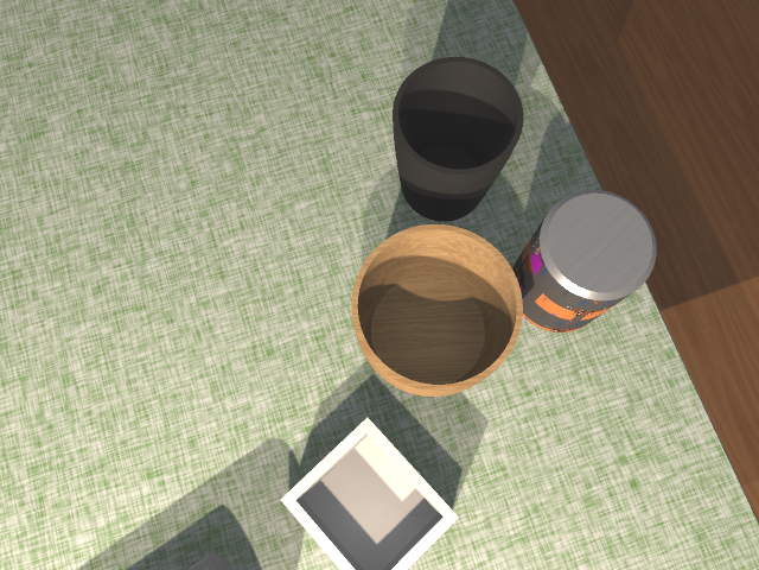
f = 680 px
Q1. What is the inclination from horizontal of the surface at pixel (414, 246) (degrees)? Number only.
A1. 88

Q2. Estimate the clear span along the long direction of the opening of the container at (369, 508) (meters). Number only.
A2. 0.074

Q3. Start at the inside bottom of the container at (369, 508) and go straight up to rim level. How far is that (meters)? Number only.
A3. 0.038

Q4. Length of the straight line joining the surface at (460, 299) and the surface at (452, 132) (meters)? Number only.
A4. 0.135

